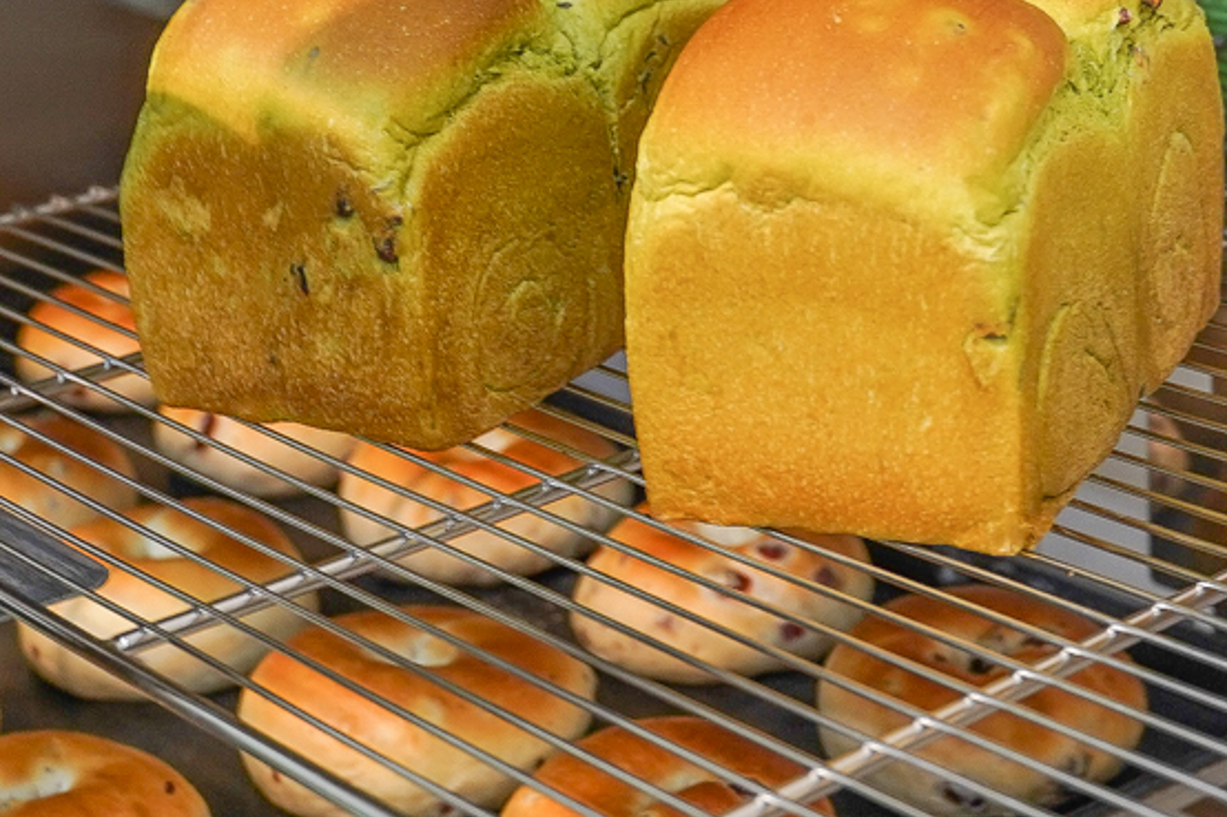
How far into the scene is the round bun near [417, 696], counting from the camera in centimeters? It's roughly 93.7 cm from the lens.
